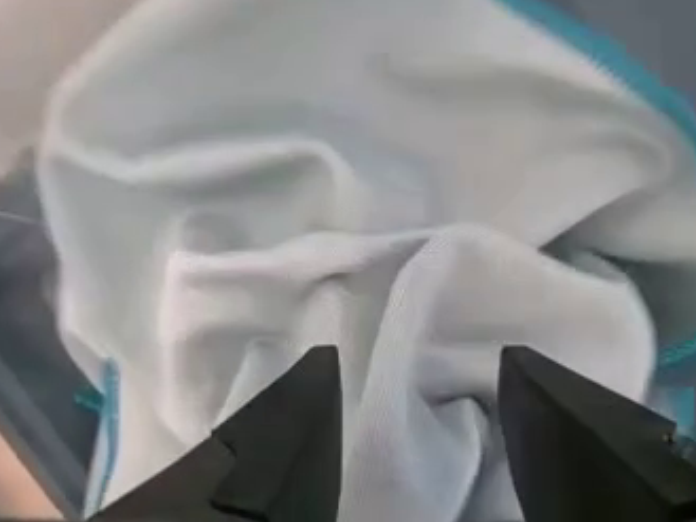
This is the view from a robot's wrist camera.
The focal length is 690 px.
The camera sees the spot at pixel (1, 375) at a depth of 27.8 centimetres.
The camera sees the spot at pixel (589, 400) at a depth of 8.3 centimetres.
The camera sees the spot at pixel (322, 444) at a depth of 8.3 centimetres.
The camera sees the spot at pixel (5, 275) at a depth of 27.8 centimetres.
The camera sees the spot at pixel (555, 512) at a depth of 8.5 centimetres.
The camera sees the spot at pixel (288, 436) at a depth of 7.4 centimetres.
